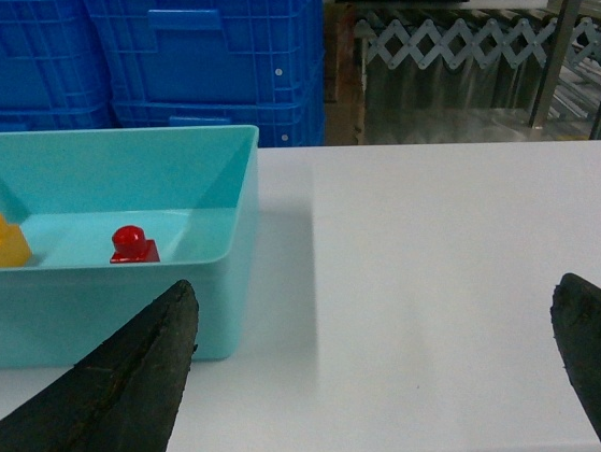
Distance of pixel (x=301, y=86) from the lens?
roughly 69.2 centimetres
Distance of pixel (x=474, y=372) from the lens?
roughly 31.5 centimetres
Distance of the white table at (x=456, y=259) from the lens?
roughly 42.8 centimetres
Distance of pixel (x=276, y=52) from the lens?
roughly 63.5 centimetres
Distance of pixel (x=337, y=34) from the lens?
roughly 100.7 centimetres
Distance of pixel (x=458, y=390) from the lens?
roughly 30.4 centimetres
